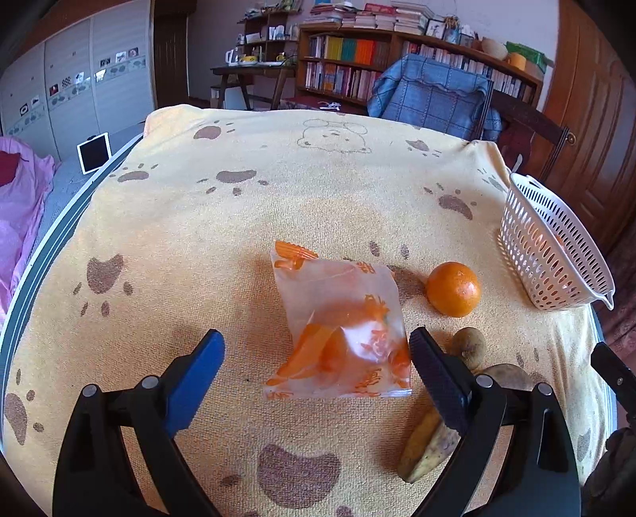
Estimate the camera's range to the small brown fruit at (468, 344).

It's about 0.123 meters away.

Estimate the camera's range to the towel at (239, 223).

It's about 0.188 meters away.

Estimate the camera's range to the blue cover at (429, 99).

It's about 0.858 meters away.

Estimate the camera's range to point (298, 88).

It's about 1.568 meters away.

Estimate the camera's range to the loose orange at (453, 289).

It's about 0.138 meters away.

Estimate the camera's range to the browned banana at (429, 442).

It's about 0.088 meters away.

